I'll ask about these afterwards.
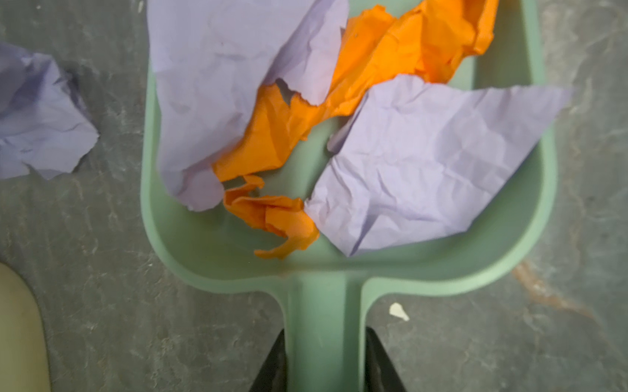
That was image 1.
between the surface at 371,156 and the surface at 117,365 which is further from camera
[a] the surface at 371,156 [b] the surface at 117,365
b
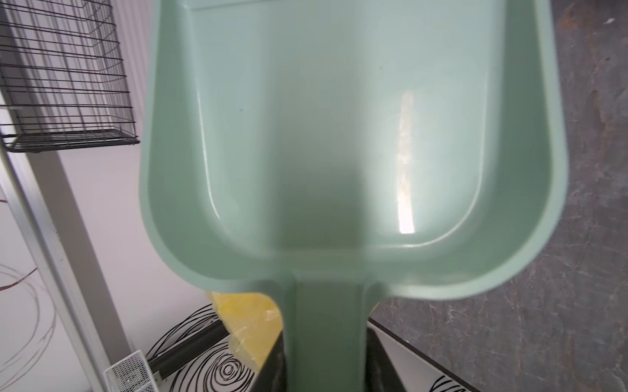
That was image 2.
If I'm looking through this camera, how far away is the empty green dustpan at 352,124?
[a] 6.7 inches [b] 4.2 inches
b
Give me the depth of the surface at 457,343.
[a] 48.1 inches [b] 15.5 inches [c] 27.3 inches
b
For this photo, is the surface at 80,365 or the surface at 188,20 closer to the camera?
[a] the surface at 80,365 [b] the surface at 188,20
b
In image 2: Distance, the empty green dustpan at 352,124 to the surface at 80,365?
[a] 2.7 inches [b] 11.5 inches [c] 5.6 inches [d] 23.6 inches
d
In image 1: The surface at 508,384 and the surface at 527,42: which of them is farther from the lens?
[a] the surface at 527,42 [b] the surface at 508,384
b
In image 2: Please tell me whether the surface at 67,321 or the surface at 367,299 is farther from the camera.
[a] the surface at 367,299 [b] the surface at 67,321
b
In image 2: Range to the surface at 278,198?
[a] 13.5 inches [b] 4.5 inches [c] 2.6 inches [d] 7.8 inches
b
